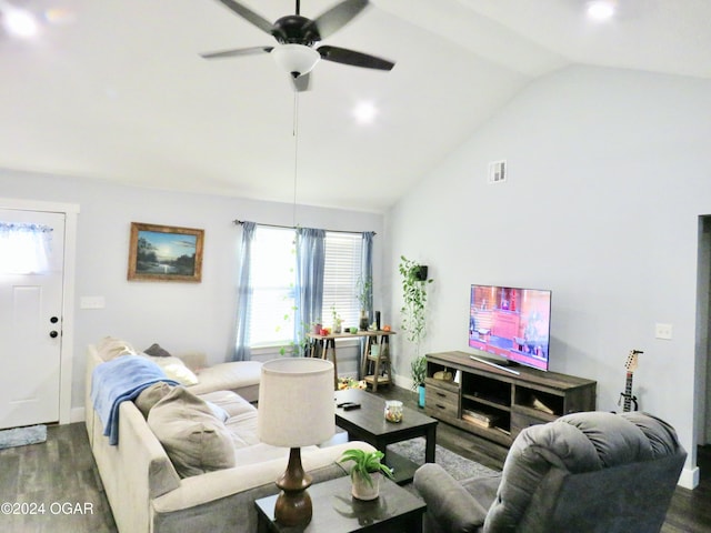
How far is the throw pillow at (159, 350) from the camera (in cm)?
439.1
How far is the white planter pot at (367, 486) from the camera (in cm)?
175.8
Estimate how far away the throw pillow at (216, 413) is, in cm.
319.5
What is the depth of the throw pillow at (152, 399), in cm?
226.4
